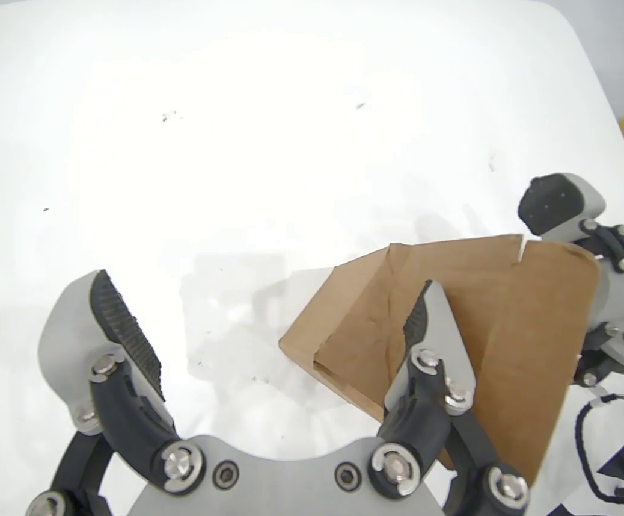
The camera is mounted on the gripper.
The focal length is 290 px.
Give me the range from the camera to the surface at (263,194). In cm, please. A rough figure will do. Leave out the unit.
24
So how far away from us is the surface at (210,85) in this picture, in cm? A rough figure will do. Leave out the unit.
24
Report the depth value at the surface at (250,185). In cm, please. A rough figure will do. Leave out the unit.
24
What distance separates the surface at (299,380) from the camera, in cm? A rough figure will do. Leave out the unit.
22
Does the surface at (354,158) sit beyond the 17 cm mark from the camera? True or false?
true
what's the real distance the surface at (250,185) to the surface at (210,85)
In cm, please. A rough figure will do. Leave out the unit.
9
